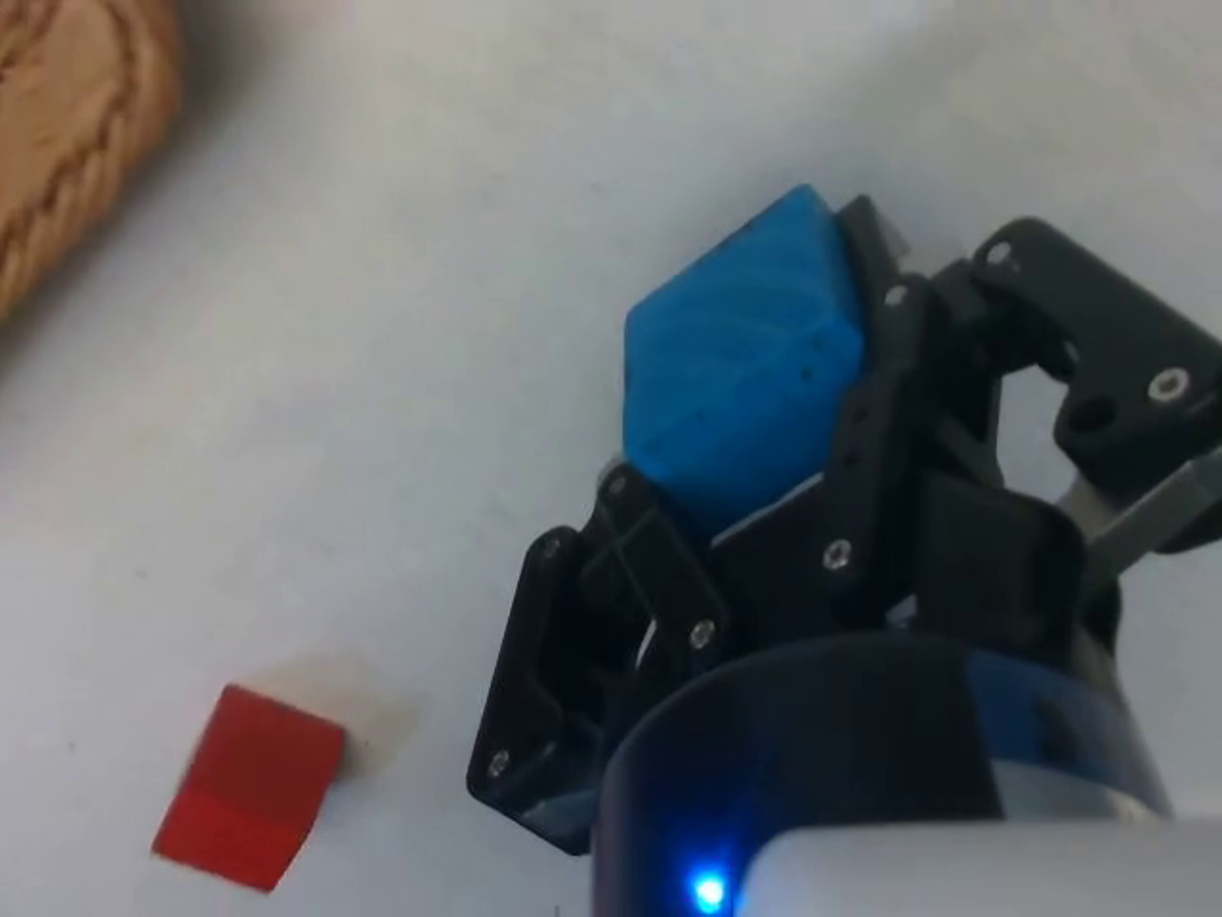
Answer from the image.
- required jaw opening for the red block: 0.048 m.
- measured depth of the wicker basket: 0.232 m.
- camera range to the red block: 0.429 m.
